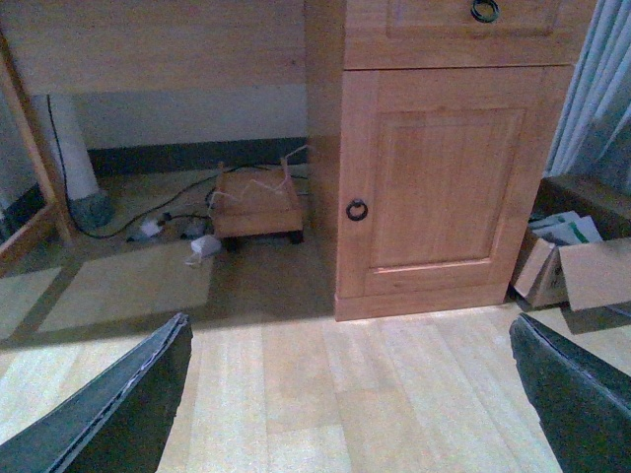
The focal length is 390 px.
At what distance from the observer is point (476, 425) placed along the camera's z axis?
0.673 m

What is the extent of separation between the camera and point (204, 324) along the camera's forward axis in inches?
35.90

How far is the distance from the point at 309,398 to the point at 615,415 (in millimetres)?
712

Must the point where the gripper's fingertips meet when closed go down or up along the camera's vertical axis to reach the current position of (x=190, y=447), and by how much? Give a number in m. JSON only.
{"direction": "down", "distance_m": 0.318}

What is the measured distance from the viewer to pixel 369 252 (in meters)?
0.793

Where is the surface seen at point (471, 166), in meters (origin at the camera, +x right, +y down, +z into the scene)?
(0.295, -0.142, 0.739)

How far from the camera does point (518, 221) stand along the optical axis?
0.798 m

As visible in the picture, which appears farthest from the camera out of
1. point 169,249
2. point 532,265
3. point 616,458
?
point 169,249

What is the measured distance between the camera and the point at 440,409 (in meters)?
0.704

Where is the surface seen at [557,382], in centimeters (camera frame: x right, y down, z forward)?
(5.2, 3.0, 8.3)

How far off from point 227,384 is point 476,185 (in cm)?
61.8

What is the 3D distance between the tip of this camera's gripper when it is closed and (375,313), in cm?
77.1

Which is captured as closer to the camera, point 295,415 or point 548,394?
point 548,394

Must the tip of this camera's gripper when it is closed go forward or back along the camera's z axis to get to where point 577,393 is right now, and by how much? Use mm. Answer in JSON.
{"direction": "back", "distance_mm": 23}

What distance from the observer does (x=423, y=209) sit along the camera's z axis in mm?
767

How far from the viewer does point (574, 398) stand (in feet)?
0.258

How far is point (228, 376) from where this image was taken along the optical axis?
2.540 ft

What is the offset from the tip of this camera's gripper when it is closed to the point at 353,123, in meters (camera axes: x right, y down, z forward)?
(0.057, -0.226, 0.578)

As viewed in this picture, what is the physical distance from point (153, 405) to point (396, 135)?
67.5 centimetres

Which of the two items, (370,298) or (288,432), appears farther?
(370,298)

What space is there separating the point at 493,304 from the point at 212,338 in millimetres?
665

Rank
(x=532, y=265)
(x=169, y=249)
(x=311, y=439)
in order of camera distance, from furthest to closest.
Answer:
(x=169, y=249)
(x=532, y=265)
(x=311, y=439)

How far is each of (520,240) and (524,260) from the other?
4.9 cm

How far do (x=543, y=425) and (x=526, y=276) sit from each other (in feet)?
2.722

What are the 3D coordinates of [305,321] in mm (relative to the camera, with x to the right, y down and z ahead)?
(-25, 188, 917)

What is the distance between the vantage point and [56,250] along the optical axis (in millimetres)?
1202

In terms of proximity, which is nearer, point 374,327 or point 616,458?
point 616,458
